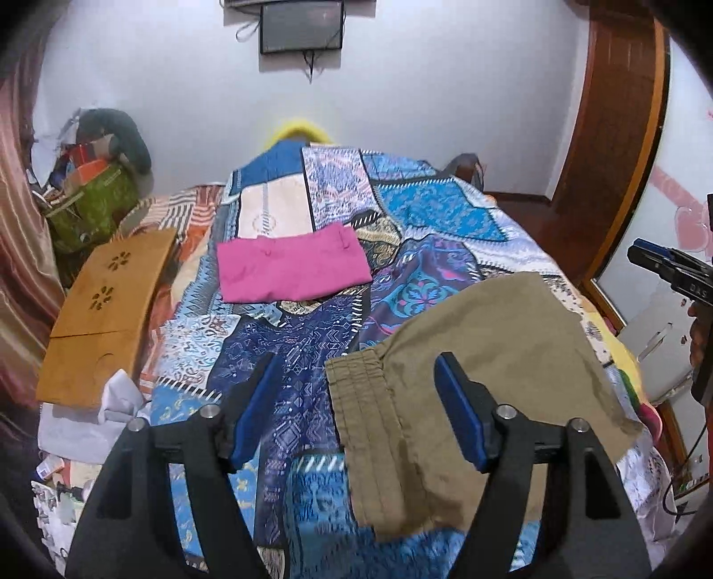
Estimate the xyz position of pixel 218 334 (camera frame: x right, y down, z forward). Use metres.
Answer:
(-0.192, 0.066, 0.338)

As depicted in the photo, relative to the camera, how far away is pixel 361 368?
0.779ft

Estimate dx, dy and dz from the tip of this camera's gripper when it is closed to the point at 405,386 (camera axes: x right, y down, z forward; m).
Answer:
(0.042, 0.053, 0.097)

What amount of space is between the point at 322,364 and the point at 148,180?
163.2 cm

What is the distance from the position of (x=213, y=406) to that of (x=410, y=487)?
0.154 metres

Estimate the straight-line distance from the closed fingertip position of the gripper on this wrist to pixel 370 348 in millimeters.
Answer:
129

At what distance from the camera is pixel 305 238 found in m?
0.537

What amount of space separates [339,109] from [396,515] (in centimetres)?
157.0

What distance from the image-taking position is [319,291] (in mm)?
439

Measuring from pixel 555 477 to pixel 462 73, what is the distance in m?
1.823

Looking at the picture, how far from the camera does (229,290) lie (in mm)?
433

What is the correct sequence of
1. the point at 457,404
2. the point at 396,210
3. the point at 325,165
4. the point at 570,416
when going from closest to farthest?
the point at 457,404 → the point at 570,416 → the point at 396,210 → the point at 325,165

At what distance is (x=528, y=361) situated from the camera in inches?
9.81

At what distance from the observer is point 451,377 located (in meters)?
0.091

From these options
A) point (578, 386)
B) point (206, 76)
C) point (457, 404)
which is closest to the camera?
point (457, 404)

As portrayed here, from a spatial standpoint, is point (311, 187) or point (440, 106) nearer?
point (311, 187)

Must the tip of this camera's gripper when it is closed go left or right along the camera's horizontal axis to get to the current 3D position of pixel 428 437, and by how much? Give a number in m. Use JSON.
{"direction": "right", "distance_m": 0.056}

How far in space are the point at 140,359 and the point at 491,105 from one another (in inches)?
81.62

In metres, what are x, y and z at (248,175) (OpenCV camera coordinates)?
(-0.295, -0.300, 0.653)

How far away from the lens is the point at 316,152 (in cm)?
68.7

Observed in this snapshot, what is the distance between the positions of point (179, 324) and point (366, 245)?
13.73 inches

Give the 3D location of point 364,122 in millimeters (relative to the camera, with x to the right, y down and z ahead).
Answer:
(36, -914, 1327)

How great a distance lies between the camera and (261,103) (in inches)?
43.80

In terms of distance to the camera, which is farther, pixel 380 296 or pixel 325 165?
pixel 325 165

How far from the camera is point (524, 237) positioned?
51.3cm

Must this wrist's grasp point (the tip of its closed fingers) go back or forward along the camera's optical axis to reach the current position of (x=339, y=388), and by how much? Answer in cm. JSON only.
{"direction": "forward", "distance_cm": 9.4}

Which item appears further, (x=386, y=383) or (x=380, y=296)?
(x=380, y=296)
